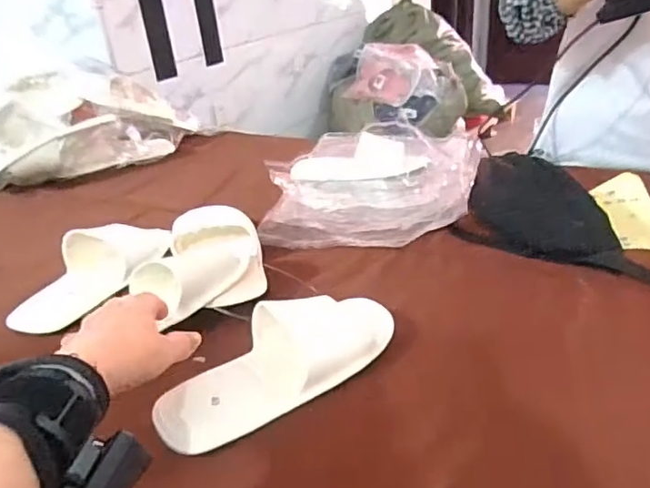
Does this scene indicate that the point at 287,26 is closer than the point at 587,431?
No

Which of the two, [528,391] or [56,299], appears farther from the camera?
[56,299]

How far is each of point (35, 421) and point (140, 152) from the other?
35.67 inches

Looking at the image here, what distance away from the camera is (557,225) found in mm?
687

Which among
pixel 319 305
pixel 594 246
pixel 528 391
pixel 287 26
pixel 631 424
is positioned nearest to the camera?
pixel 631 424

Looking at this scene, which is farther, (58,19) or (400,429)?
(58,19)

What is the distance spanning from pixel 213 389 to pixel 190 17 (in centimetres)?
191.8

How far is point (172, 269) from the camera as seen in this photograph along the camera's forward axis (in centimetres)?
56.9

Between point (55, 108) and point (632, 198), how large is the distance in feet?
3.383

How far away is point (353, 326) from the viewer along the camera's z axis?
1.749 ft

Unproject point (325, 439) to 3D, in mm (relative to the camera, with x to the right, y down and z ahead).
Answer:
(1, 159, 450)

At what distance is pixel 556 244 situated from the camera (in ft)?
2.210

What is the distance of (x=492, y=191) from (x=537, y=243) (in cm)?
11.6

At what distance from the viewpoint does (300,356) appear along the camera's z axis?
50.7 cm

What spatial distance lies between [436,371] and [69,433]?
31.0 cm

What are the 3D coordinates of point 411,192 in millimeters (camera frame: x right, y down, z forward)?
(129, -75, 833)

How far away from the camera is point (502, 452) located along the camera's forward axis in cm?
42.2

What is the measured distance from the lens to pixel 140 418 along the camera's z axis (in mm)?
463

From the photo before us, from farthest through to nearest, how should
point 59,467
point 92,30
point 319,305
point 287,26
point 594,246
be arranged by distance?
point 287,26
point 92,30
point 594,246
point 319,305
point 59,467

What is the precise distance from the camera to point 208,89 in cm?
229.1

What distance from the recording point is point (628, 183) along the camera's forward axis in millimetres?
777

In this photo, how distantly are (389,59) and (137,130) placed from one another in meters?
1.875

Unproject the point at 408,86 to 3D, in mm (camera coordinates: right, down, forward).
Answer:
(419, -772, 2825)
